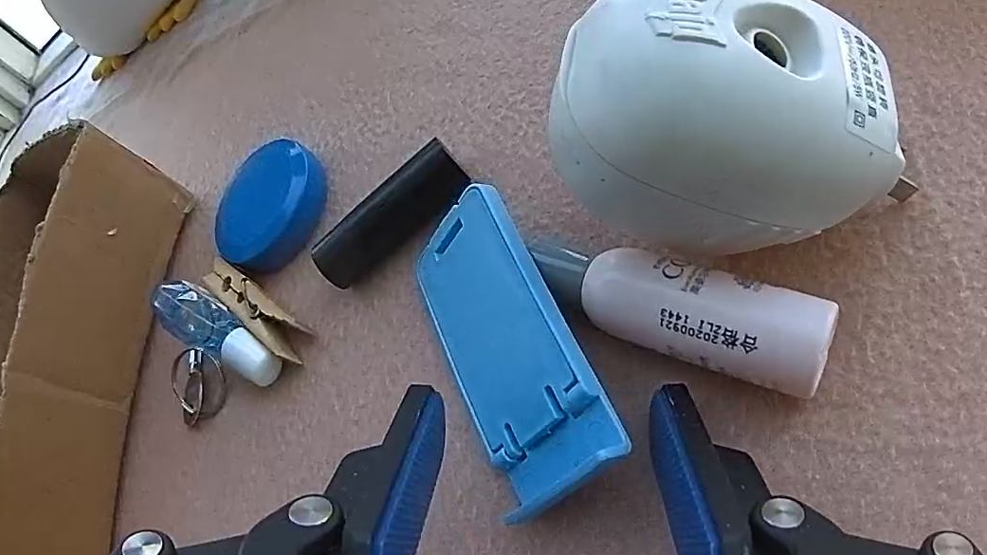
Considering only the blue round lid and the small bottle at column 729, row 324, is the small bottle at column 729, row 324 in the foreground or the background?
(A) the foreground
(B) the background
A
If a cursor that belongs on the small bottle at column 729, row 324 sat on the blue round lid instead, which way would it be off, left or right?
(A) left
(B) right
A
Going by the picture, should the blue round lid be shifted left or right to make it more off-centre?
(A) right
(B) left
B
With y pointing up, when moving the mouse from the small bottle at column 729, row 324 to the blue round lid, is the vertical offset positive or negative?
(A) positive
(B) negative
A
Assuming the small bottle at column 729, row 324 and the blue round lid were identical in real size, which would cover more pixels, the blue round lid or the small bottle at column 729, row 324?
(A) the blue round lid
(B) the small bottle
B
